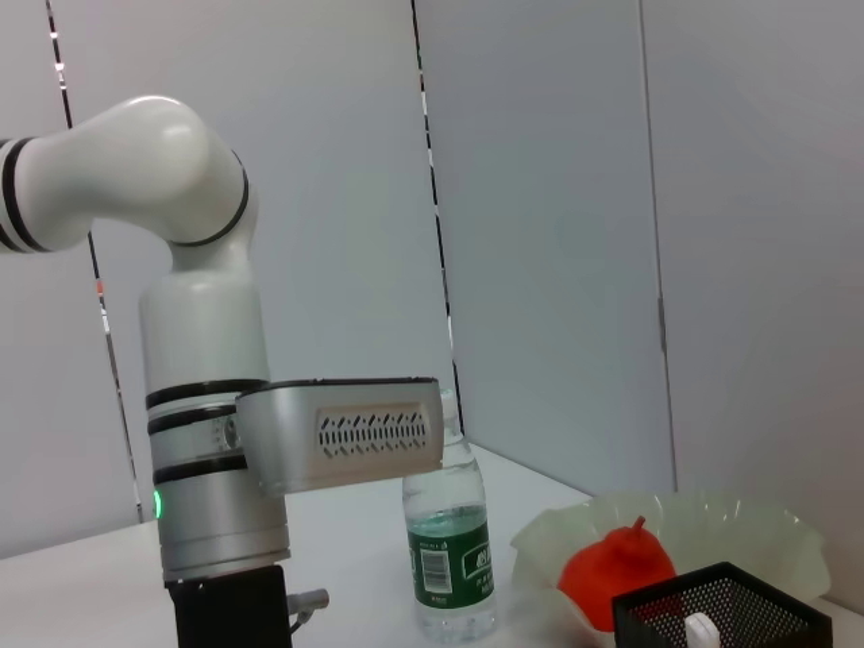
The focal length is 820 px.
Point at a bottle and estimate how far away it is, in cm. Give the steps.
Location: (442, 500)
Edge pixels: (407, 522), (484, 512)
Apparent span = √((484 − 407)² + (522 − 512)²) = 78 px
True span ≈ 5.6 cm
Depth = focal length × true span / apparent span = 820 × 5.6 / 78 = 58.9 cm
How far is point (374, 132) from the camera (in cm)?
99.8
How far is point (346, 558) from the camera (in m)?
0.762
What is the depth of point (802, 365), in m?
0.576
